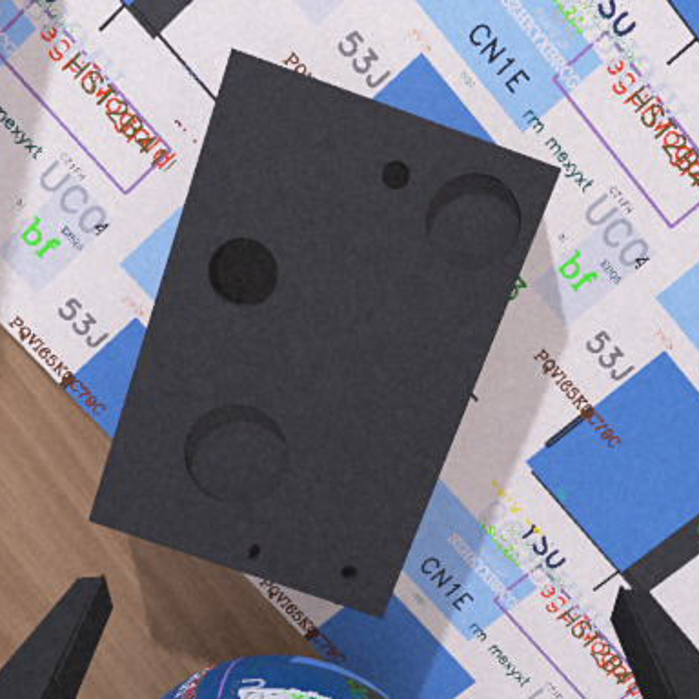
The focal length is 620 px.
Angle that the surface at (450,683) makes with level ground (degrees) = 0
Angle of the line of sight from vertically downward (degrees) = 9
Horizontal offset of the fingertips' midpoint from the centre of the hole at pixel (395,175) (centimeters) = 10.4
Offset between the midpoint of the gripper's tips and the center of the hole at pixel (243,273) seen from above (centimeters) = 7.7
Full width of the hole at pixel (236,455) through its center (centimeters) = 4.3
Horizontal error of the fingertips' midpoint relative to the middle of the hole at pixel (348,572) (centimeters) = 6.1
